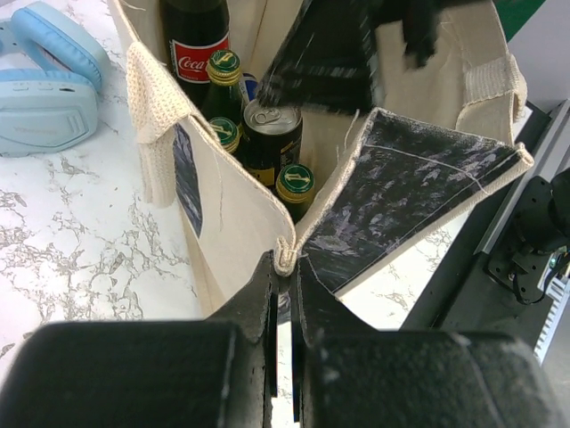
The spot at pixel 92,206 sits 16.1 in from the camera.
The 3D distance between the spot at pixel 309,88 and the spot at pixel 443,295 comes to 14.1 in.
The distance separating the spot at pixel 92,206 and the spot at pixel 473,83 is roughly 15.9 in.
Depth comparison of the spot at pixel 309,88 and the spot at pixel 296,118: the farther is the spot at pixel 296,118.
